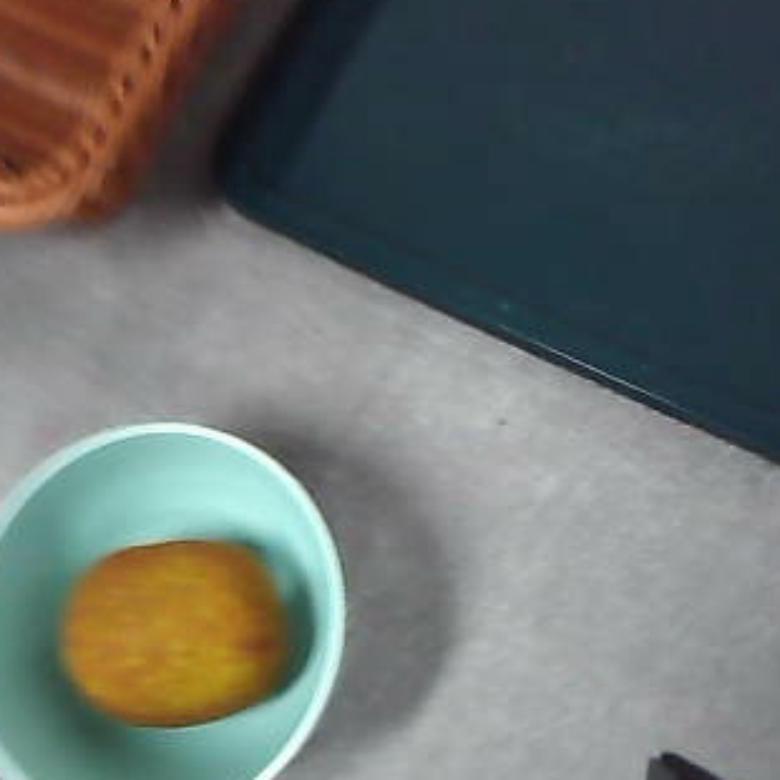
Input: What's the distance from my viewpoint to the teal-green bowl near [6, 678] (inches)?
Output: 13.4
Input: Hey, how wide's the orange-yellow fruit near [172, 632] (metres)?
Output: 0.071
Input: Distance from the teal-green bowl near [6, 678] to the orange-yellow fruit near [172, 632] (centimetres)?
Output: 5.2
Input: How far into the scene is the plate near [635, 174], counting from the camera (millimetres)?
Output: 367
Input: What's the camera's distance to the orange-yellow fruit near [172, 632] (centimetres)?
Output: 33.7
